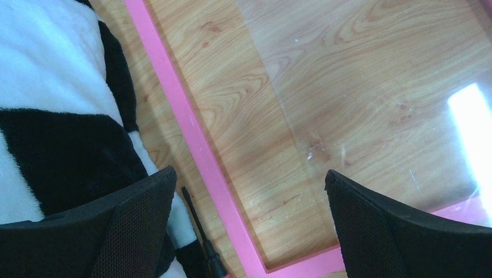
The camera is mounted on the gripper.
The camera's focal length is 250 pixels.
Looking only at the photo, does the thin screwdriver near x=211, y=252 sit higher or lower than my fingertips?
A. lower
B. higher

A. lower

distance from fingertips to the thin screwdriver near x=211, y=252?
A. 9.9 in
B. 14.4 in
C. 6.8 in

C. 6.8 in

